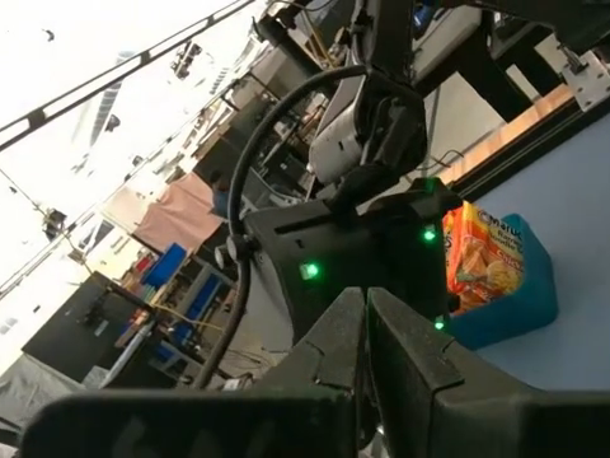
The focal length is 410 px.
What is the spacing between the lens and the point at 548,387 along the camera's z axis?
0.37 meters

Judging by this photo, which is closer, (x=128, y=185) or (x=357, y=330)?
(x=357, y=330)

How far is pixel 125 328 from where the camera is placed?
9.978ft

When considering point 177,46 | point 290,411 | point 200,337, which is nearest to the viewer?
point 290,411

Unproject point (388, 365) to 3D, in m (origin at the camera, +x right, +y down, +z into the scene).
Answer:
(0.016, 0.027, 0.080)

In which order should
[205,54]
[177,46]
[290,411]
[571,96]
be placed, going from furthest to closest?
[205,54] → [177,46] → [571,96] → [290,411]

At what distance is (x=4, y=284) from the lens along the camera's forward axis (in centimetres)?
403.9

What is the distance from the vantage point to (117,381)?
109.62 inches

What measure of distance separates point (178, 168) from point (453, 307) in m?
4.79

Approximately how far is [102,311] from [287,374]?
3.27m

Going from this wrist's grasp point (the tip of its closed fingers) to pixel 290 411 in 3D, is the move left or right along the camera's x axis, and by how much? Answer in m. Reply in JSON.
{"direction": "left", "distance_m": 0.017}

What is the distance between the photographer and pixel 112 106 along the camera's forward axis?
425.0cm

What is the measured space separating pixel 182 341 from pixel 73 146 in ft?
7.60

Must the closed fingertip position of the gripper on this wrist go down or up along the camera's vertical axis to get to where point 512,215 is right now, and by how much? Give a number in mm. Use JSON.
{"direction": "up", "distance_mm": 36}

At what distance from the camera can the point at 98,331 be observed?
2.88 metres

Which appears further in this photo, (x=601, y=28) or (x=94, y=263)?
(x=94, y=263)

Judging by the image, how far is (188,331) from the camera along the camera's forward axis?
340.4 cm

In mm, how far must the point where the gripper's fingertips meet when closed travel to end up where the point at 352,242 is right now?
117

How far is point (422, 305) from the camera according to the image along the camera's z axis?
0.24 m

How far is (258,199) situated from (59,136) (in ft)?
6.62

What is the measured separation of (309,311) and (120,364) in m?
3.04

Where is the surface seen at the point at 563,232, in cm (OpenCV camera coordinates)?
(31.5, 0.4, 48.2)

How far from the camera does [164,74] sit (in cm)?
437.1

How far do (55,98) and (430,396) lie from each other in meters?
4.07

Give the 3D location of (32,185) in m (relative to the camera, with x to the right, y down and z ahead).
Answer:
(-2.630, -0.423, 4.108)

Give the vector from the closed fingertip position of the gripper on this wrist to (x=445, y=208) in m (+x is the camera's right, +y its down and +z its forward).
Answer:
(0.076, -0.034, 0.158)

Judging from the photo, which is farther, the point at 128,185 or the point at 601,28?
the point at 128,185
